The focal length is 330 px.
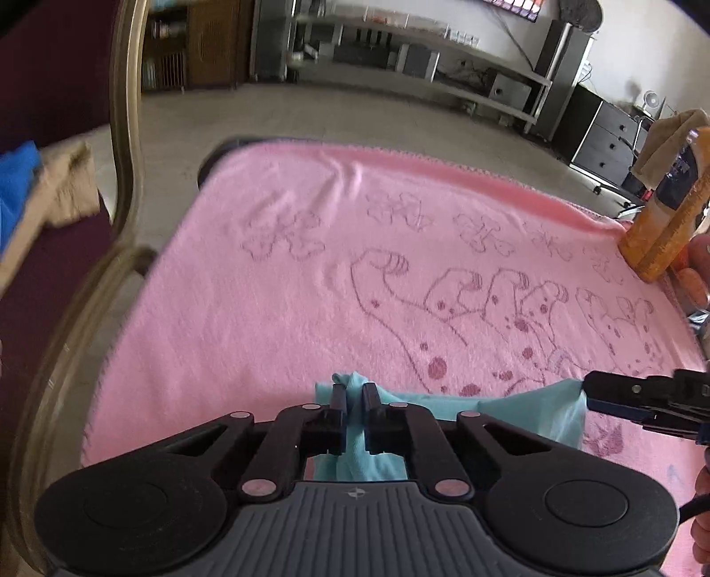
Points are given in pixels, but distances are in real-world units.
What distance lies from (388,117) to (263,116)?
0.634 m

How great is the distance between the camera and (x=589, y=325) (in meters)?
0.261

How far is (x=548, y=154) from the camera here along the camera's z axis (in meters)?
1.749

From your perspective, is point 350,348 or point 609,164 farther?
point 609,164

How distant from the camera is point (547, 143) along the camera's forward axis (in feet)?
5.917

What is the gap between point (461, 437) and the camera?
8.6 centimetres

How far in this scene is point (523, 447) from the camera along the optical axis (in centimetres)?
7.6

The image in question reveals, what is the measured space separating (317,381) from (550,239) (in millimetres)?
312

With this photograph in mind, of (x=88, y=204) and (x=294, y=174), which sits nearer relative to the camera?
(x=88, y=204)

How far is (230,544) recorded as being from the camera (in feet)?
0.145

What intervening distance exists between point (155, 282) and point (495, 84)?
2.212 meters

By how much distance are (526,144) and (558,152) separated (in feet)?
0.928

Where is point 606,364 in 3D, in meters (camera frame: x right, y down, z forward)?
(0.225, 0.043, 0.236)

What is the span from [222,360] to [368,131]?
56.54 inches

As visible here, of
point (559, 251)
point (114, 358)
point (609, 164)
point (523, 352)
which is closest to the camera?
point (114, 358)

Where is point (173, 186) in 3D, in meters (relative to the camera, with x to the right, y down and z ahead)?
(-0.579, -0.412, 0.886)

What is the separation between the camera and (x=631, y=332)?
27.1 centimetres

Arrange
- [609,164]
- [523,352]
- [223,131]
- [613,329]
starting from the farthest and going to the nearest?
[609,164] → [223,131] → [613,329] → [523,352]

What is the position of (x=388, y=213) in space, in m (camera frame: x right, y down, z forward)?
(0.029, -0.094, 0.294)

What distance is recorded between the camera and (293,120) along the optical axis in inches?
51.30

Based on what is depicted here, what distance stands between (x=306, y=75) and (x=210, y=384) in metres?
2.128

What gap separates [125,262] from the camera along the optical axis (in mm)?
217

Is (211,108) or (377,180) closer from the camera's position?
(377,180)
